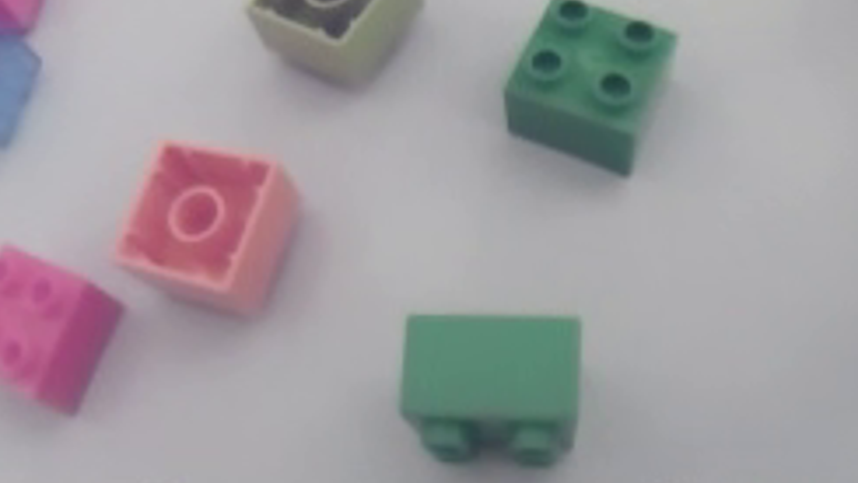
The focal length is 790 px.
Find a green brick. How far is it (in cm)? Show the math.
Position in the image: (492, 379)
Opposite edges: (400, 392), (576, 392)
Span in the image = 576 - 400 = 176 px
Physical span ≈ 3.1 cm
Distance = focal length * physical span / span in the image = 790 * 3.1 / 176 = 13.9 cm
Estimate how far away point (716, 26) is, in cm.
18.8
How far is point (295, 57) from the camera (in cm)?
19.8
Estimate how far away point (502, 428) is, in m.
0.14
